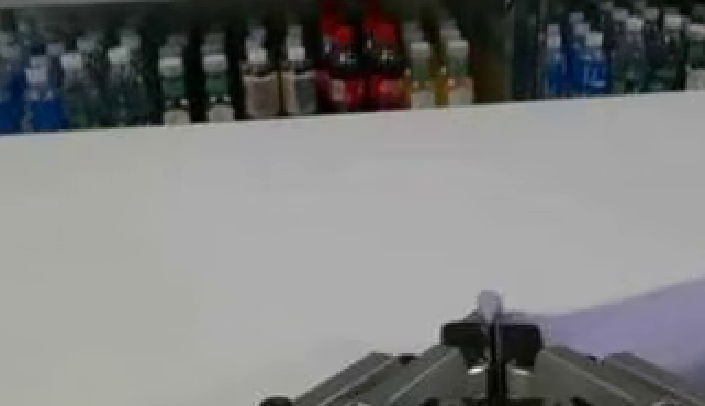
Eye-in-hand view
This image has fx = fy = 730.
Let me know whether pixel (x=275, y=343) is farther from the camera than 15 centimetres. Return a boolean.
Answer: True
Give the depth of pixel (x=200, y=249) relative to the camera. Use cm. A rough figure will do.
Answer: 37 centimetres
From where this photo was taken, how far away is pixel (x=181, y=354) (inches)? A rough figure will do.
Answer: 12 inches
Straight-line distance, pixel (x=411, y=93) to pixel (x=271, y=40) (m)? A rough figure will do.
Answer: 0.29 metres
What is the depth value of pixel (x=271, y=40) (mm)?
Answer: 1379 millimetres
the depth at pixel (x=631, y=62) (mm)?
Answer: 1326 millimetres
